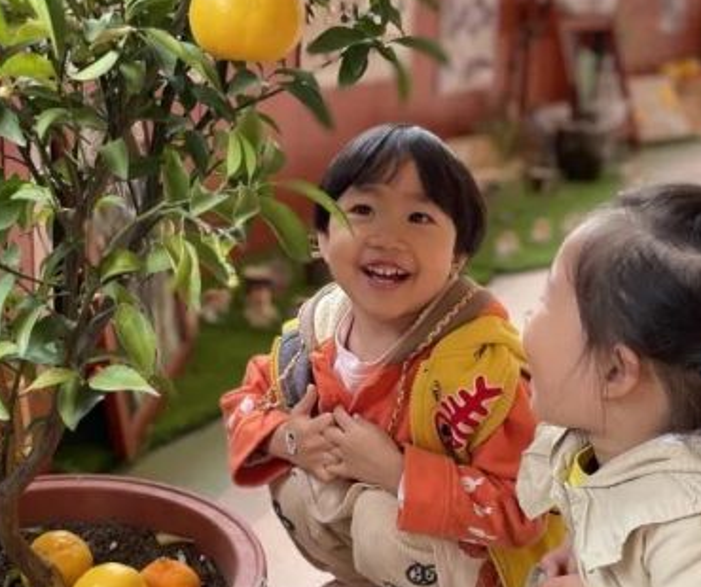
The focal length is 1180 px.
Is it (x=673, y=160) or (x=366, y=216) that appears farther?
(x=673, y=160)

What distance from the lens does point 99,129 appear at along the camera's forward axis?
0.99 meters

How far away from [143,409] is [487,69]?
2.95 meters

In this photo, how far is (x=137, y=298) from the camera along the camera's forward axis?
3.38ft

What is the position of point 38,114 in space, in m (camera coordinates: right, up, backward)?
(-0.25, 0.14, -0.95)

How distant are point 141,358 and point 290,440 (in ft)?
1.60

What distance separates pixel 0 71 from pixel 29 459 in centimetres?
46

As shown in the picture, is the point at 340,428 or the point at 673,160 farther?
the point at 673,160

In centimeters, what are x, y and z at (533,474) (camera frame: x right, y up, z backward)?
(20, -19, -127)

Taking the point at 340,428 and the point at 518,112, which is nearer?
the point at 340,428

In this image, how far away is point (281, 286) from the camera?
3108mm

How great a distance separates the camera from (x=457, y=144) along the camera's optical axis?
176 inches

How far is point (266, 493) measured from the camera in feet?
6.69

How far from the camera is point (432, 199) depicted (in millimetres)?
1370

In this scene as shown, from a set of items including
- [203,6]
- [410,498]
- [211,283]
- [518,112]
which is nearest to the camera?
[203,6]

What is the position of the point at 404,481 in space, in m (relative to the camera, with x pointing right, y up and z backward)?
(0.06, -0.21, -1.33)

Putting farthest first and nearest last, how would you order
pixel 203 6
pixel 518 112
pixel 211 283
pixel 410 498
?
1. pixel 518 112
2. pixel 410 498
3. pixel 211 283
4. pixel 203 6

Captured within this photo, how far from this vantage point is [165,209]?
950mm

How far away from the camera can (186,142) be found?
3.40 ft

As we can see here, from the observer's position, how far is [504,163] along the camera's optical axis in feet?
15.4

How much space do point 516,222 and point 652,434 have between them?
9.64 ft

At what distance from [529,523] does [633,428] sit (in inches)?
10.8

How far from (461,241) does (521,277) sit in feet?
6.76
